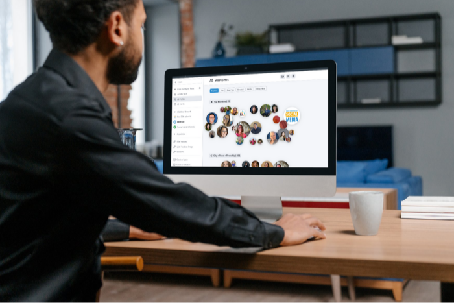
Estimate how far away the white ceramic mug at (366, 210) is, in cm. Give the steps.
Edges: (366, 190), (366, 235)
Real size ≈ 9.6 cm
Size in pixels = 235 - 190 = 45 px
Focal length ≈ 470 px
Distance = focal length · real size / size in pixels = 470 · 9.6 / 45 = 100.3 cm
